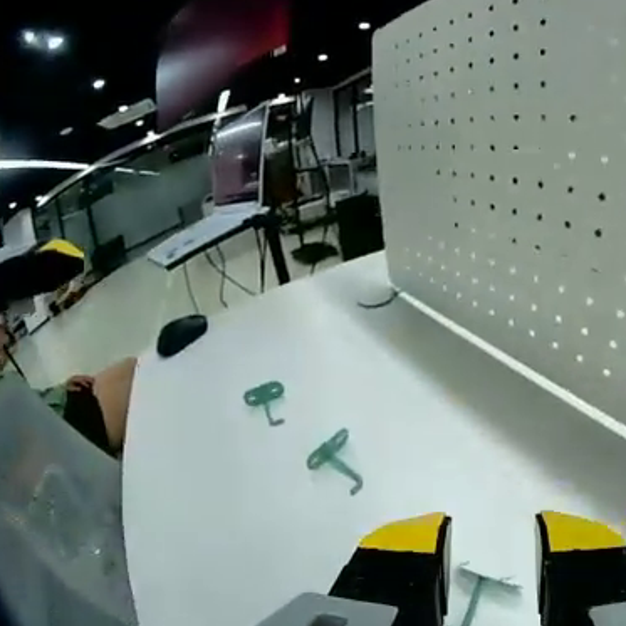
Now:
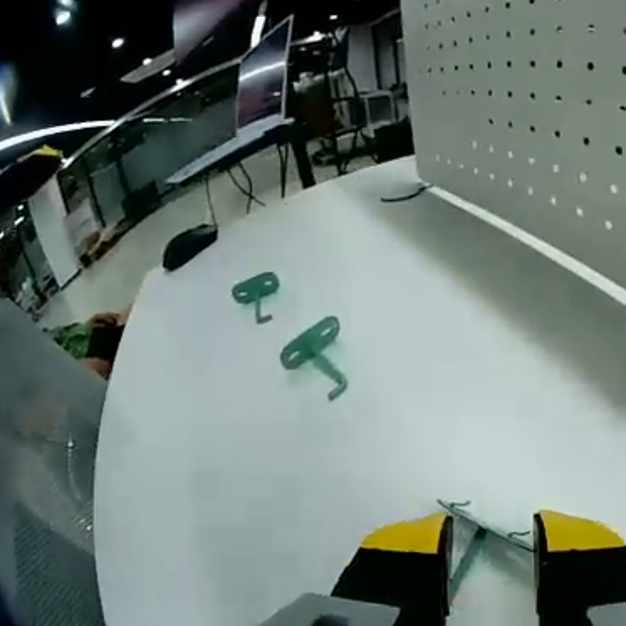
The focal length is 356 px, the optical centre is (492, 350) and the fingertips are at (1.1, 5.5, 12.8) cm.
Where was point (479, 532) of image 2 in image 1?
[479, 582]
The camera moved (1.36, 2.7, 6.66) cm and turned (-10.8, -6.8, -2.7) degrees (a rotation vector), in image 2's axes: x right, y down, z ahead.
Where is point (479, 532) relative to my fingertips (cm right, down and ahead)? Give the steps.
In image 1: (479, 582)
Lens distortion: too large to triangulate
Depth: about 13.0 cm
Right of the camera: about -0.5 cm
Down from the camera: about 7.4 cm
From the fingertips = (right, down, depth) - fingertips = (-0.5, 7.4, 13.0) - (1.1, 5.5, 12.8) = (-1.6, 1.9, 0.2) cm
Is that point where the fingertips would close? no
